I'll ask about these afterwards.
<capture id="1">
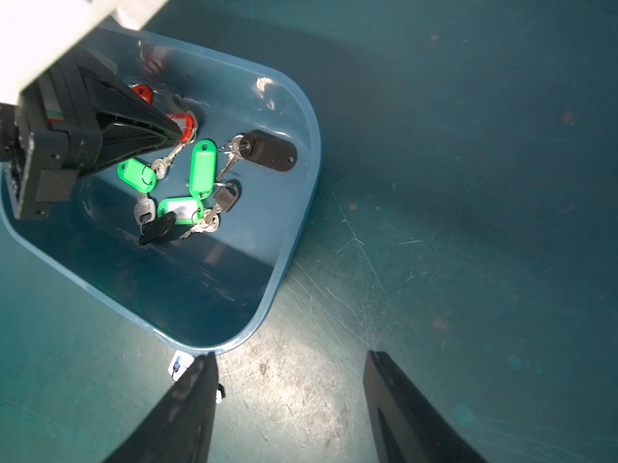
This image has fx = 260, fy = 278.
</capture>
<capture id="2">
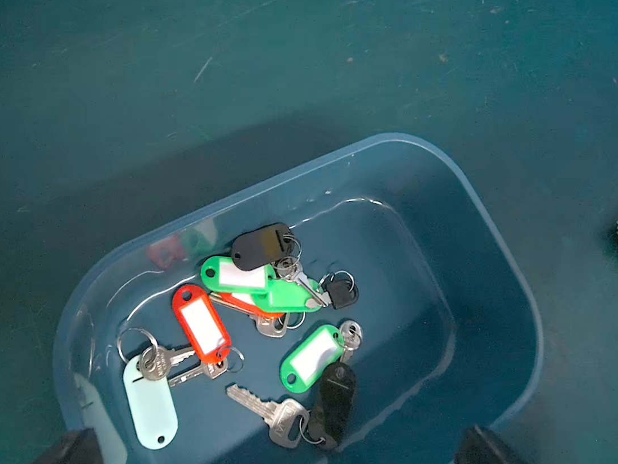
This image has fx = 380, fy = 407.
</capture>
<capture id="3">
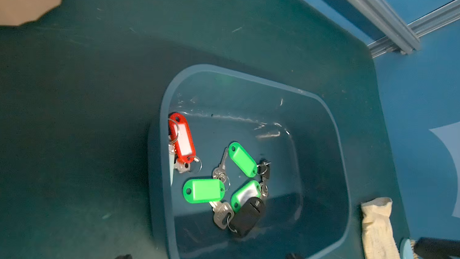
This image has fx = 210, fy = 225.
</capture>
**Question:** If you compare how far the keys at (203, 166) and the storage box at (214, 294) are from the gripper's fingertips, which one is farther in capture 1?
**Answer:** The keys

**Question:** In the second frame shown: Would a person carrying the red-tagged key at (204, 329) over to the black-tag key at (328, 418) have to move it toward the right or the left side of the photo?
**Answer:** Right

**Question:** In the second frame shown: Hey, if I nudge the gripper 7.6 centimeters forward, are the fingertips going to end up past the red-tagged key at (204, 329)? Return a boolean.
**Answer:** False

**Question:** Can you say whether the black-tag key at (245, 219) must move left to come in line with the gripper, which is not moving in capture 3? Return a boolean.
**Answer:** True

